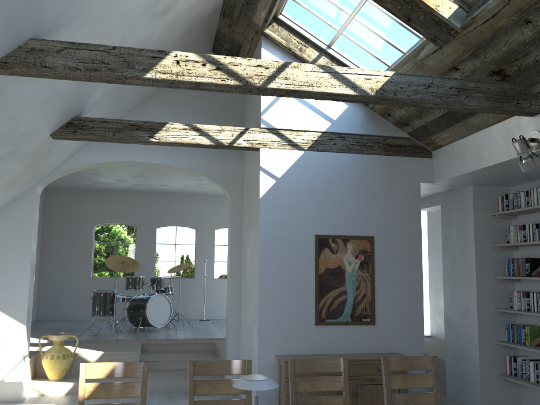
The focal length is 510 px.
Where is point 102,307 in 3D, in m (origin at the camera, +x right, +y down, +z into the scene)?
(-3.06, 1.92, 9.29)

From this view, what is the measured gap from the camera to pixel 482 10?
4065 mm

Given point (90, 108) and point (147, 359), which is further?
point (147, 359)

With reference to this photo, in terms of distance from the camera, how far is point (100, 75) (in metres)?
3.84

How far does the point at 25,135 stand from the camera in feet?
16.7

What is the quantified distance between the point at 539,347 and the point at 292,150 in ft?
11.9

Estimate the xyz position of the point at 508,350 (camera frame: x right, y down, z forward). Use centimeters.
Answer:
(295, 183, 637)

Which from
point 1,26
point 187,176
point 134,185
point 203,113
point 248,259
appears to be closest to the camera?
point 1,26

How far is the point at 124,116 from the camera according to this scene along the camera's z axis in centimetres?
698

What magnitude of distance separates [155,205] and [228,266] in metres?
5.38

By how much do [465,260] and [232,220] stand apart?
3130mm

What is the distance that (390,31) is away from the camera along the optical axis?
211 inches

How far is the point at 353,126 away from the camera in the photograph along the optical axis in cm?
632

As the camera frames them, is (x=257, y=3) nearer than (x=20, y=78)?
No

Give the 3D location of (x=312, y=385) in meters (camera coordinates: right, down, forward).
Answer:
(0.32, 1.37, 3.84)

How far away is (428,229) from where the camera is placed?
966cm

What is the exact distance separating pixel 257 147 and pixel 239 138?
0.24 metres

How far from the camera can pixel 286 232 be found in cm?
597

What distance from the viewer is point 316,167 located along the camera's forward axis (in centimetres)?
615

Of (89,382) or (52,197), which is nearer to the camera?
(89,382)

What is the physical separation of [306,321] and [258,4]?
11.8 ft

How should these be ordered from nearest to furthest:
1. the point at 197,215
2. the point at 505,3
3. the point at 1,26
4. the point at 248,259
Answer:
1. the point at 1,26
2. the point at 505,3
3. the point at 248,259
4. the point at 197,215

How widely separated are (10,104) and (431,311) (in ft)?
25.6
